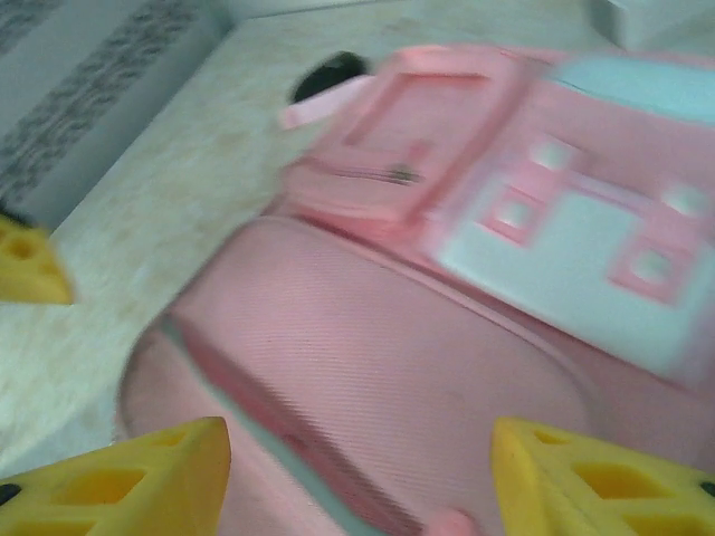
Prompt: In this picture, how far from the camera is the spot at <461, 457> (metres)? Number only.
Response: 0.159

Prompt: Depth-wise, which is further back, the spot at <620, 410> or the spot at <509, 271>?
Response: spot at <509, 271>

Prompt: How far off is the spot at <75, 57> from whoever took this picture (metres)? Number only.
Response: 0.645

Prompt: Checking: how far is the pink fabric at <425, 370> from my camera right now (metres)? Number only.
Response: 0.179

Prompt: Which sits in front relative to the camera, the spot at <690, 30> or the spot at <378, 261>?
Response: spot at <378, 261>

Prompt: Could you work out the distance between the pink fabric at <425, 370> and the spot at <378, 261> (metres)? Number only.
Response: 0.060

Prompt: Is the spot at <604, 467> out past 0.12 meters from the camera? (Y/N)
Response: N

